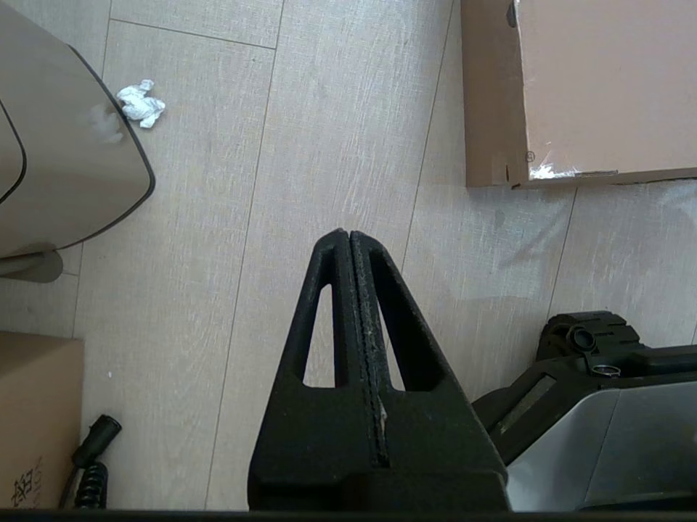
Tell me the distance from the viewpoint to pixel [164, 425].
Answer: Roughly 0.62 m.
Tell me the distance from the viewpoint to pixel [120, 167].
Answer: Roughly 0.48 m.
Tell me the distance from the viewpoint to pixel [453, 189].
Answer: Roughly 0.58 m.
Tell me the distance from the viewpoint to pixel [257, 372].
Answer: Roughly 0.62 m.
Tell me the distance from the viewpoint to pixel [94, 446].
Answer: Roughly 0.57 m.
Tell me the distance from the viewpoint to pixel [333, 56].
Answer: Roughly 0.55 m.
